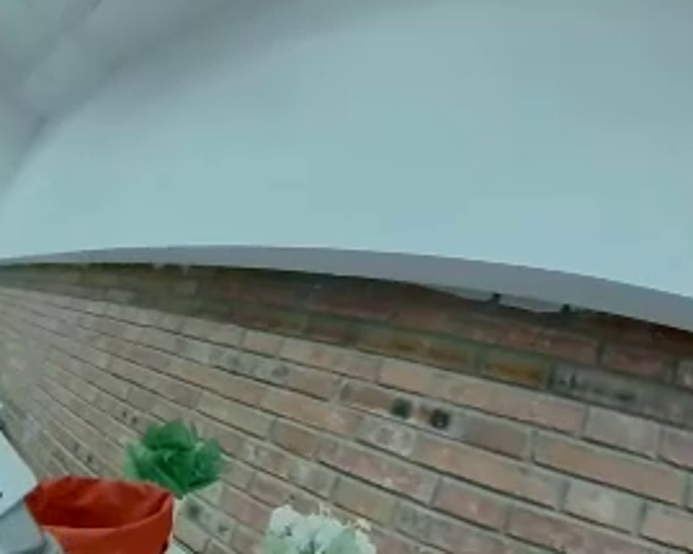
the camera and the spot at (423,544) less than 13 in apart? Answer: No
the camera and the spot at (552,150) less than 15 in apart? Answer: No
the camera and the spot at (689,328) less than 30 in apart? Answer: Yes
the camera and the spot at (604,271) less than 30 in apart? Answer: Yes
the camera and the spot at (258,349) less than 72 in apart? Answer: Yes
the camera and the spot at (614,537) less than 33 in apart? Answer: Yes
